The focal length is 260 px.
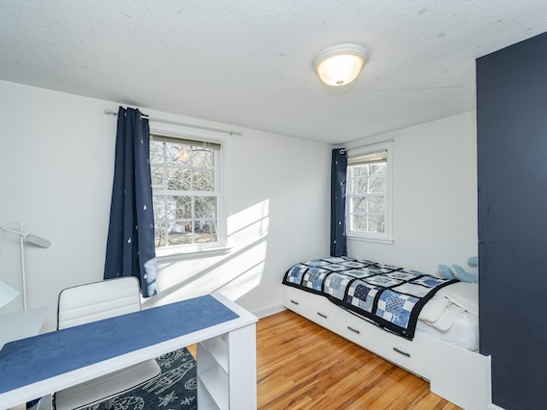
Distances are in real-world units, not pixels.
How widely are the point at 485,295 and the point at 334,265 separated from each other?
5.91 ft

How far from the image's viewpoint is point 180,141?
281 centimetres

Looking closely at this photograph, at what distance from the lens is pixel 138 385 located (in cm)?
139

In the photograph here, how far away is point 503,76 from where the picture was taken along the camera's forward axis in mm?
1530

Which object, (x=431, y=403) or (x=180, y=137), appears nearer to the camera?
(x=431, y=403)

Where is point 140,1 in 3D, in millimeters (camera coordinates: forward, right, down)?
(1209, -615, -943)

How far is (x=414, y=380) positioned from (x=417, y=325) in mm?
440

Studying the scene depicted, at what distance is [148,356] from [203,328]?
27cm

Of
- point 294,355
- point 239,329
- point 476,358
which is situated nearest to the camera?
point 239,329

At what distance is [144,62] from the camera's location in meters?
1.73

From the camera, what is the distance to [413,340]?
6.68ft

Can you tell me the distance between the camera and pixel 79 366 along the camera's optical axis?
1.07 meters

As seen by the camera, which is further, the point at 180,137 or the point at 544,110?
the point at 180,137

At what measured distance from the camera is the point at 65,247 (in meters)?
2.21

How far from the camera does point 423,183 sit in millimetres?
2985

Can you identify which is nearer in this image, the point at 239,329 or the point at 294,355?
the point at 239,329

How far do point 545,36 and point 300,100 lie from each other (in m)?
1.58

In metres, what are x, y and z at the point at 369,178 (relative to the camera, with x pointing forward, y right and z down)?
(3.66, 1.39, -0.38)

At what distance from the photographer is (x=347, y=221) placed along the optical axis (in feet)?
12.8

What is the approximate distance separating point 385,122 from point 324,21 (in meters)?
1.93

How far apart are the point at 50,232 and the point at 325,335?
2.74 m

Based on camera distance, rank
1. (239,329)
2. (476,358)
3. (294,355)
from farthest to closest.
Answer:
(294,355), (476,358), (239,329)

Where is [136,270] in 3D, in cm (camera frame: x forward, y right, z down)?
(242, -126, 61)
